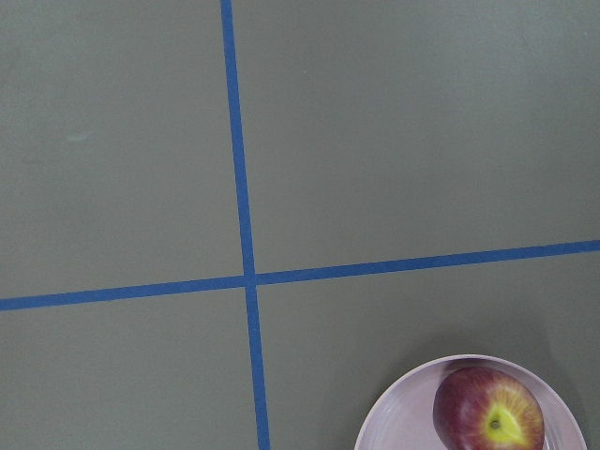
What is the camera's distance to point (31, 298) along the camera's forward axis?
1.253ft

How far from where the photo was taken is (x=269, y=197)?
39.7cm

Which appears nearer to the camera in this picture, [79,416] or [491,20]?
[79,416]

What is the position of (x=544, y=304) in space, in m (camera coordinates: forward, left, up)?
(0.397, -0.223, -0.071)

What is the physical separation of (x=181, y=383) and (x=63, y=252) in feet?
0.51

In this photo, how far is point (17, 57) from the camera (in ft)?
1.31

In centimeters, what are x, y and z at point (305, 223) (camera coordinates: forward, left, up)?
(39.6, -0.5, 0.3)

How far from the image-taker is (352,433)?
1.252 feet

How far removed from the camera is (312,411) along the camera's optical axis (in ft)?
1.25

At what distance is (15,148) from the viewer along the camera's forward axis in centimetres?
39.2

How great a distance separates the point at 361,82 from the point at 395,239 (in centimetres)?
15.1

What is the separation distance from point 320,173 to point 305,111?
61mm

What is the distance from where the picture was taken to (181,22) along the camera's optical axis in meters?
0.41

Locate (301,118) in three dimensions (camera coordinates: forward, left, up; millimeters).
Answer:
(404, -1, 100)

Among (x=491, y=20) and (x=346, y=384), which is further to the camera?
(x=491, y=20)

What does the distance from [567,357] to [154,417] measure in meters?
0.37

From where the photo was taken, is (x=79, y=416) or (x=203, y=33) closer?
(x=79, y=416)

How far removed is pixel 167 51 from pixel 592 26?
16.16 inches

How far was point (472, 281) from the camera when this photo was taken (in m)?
0.40

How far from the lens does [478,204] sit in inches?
15.86

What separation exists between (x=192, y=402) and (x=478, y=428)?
0.23 metres
